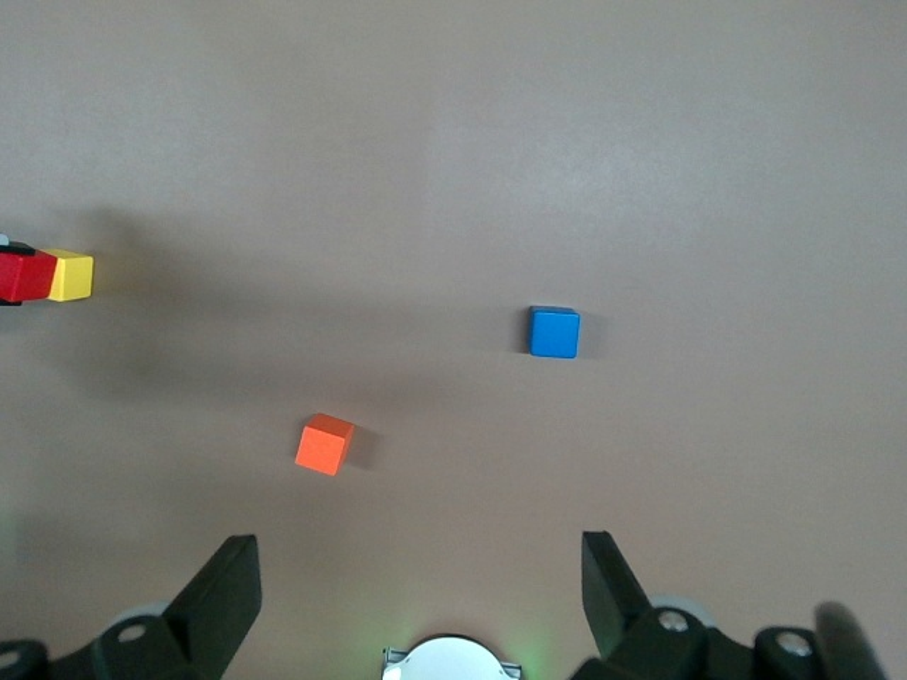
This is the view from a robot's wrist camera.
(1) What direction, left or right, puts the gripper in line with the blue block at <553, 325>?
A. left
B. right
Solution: B
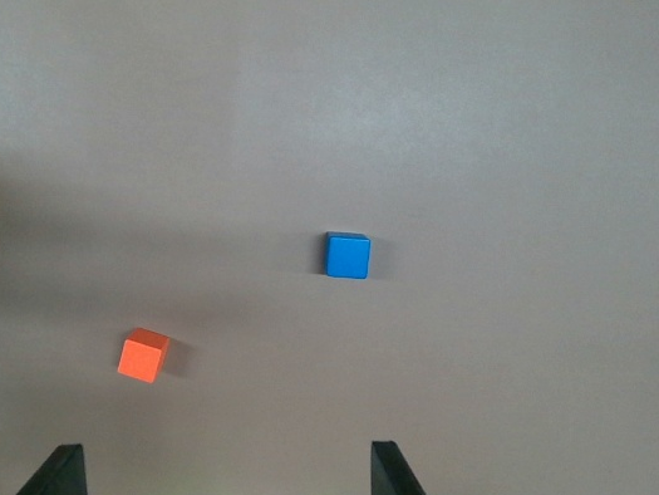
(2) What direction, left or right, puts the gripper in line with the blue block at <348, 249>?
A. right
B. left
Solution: A
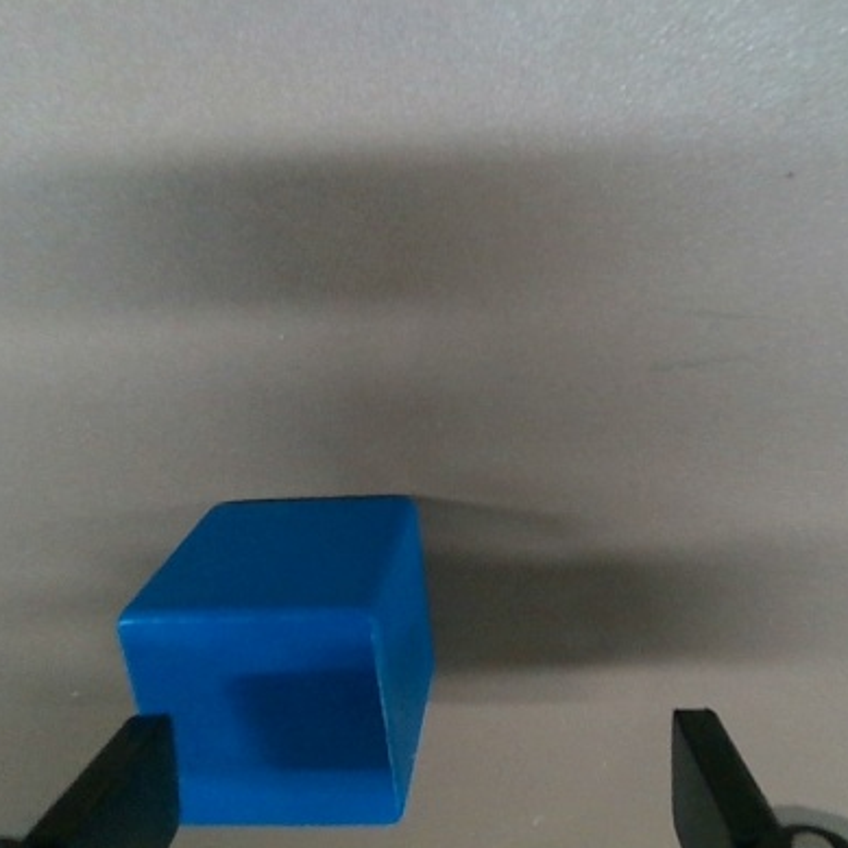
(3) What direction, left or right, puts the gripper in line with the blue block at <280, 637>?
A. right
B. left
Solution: B
